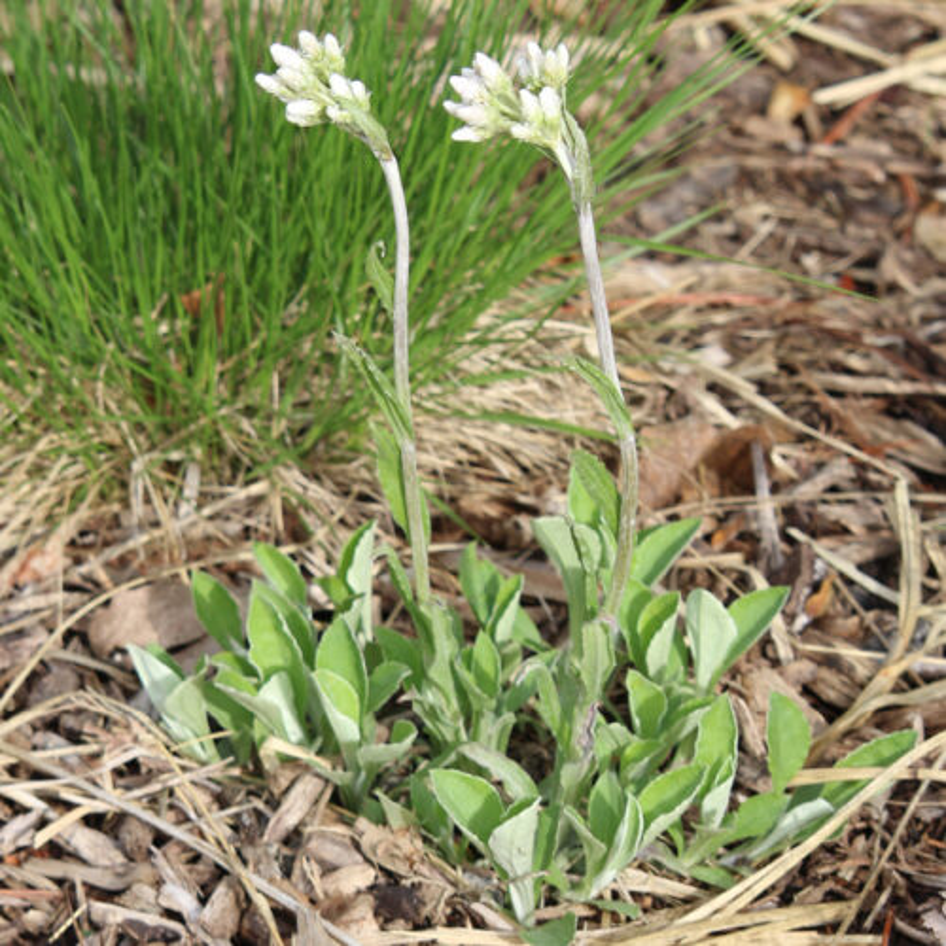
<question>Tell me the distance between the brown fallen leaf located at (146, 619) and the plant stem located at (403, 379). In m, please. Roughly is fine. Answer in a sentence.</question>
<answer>As the crow flies, the brown fallen leaf located at (146, 619) to the plant stem located at (403, 379) is 0.15 meters.</answer>
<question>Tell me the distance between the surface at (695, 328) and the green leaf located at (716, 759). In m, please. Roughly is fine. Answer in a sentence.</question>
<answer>As the crow flies, the surface at (695, 328) to the green leaf located at (716, 759) is 0.24 meters.</answer>
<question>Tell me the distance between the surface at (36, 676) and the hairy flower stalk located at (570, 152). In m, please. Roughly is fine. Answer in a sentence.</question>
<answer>As the crow flies, the surface at (36, 676) to the hairy flower stalk located at (570, 152) is 0.22 meters.</answer>
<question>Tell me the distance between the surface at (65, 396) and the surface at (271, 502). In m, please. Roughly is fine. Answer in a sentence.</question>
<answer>As the crow flies, the surface at (65, 396) to the surface at (271, 502) is 0.06 meters.</answer>
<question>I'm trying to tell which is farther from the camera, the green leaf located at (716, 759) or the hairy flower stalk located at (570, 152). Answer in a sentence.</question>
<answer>When the green leaf located at (716, 759) and the hairy flower stalk located at (570, 152) are compared by camera distance, the farther is the green leaf.</answer>
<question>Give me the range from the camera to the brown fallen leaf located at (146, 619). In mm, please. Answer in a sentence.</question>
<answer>From where the picture was taken, the brown fallen leaf located at (146, 619) is about 482 millimeters away.</answer>
